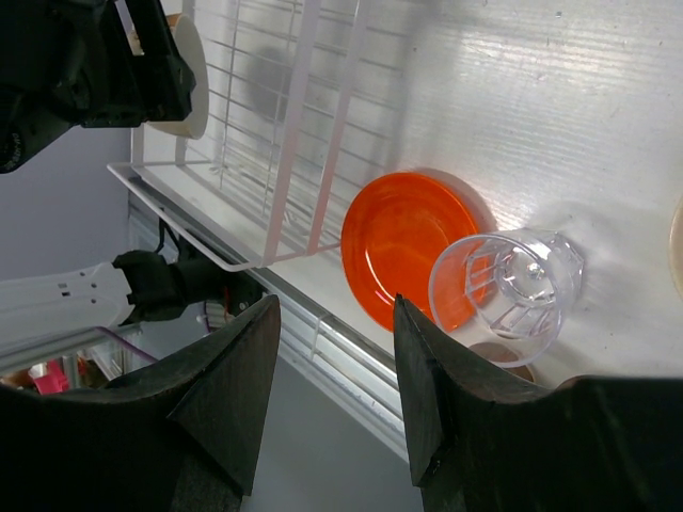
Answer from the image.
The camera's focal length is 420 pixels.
1. Pushing the cream brown-banded cup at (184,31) from its left side in the image, would it travel toward the middle or the edge of the photo?
the middle
2. Which side edge of the frame is the cream brown-banded cup farthest from: left or right?
right
